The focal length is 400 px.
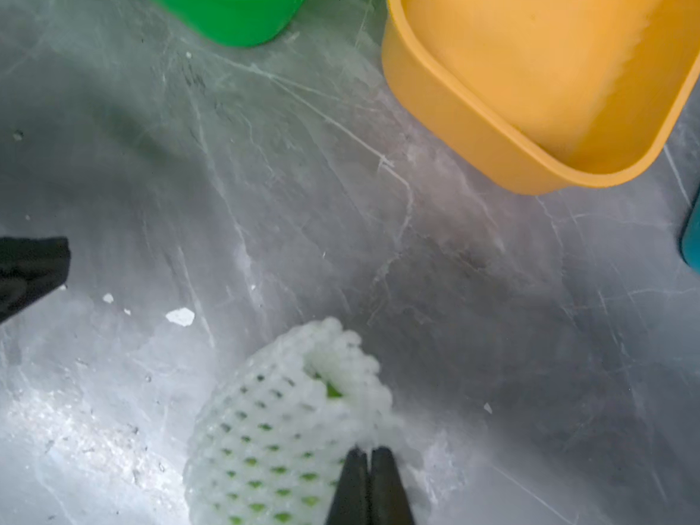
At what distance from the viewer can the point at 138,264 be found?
0.691ft

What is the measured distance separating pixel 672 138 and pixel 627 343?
0.470ft

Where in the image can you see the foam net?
[270, 452]

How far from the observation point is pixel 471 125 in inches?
7.64

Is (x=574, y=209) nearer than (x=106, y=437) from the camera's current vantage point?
No

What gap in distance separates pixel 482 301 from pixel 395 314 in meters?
0.055

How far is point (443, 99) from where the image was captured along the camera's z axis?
0.191m

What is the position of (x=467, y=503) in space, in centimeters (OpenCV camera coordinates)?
(6.6, 12.5, 22.8)

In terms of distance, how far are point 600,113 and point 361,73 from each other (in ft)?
0.526

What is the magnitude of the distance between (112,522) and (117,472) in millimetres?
21

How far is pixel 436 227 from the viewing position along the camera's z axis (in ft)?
0.788

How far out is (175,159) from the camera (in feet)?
0.717

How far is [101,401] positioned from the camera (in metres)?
0.202

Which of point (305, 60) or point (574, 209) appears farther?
point (574, 209)

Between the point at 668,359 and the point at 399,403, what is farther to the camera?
the point at 668,359

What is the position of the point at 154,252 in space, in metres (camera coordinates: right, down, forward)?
(-0.103, -0.005, 0.212)

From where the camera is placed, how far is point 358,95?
24.0 cm

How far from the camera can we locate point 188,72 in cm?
22.4
